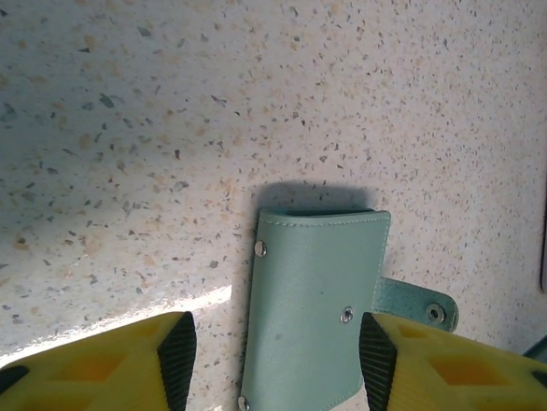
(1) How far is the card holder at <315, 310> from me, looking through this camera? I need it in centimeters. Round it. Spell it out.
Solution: Seventeen centimetres.
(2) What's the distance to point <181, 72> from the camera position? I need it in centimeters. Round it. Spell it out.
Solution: Thirteen centimetres.
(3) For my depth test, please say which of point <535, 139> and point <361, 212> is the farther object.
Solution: Point <535, 139>.
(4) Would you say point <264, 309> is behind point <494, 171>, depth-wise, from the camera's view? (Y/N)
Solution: N.
